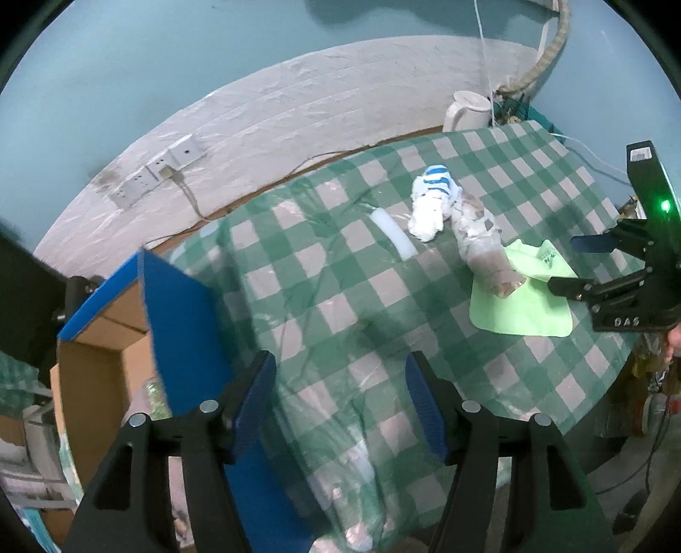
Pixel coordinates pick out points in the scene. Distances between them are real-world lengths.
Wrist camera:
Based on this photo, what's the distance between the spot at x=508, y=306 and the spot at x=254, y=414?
about 26.6 cm
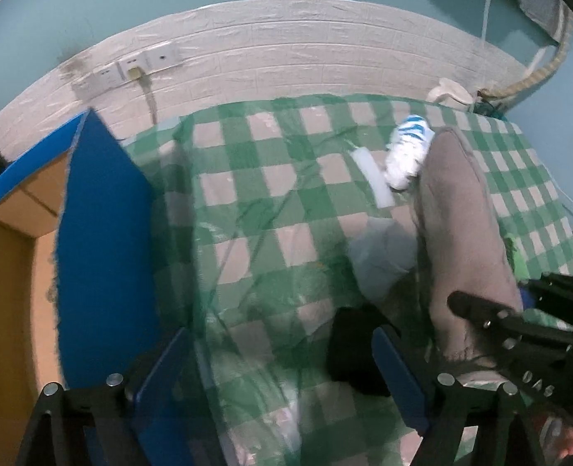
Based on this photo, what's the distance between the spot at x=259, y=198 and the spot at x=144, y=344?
about 14.9 cm
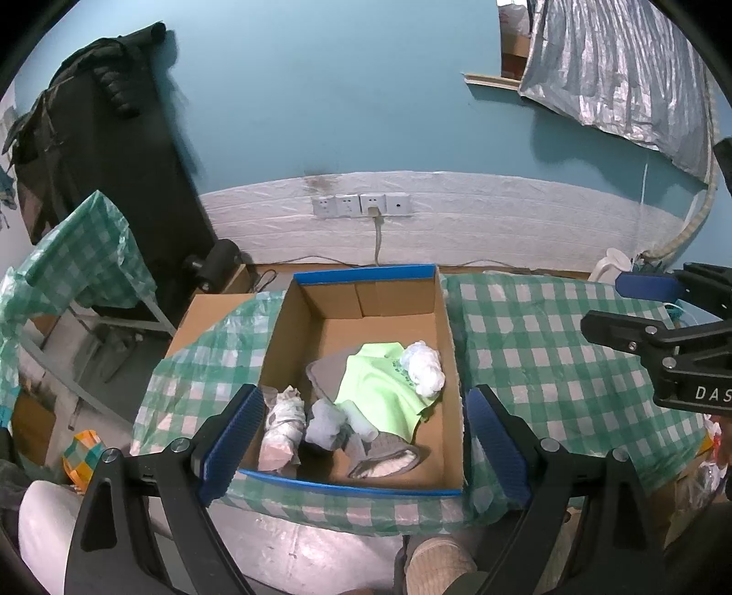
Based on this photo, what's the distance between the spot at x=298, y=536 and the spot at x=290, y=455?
about 53.1 cm
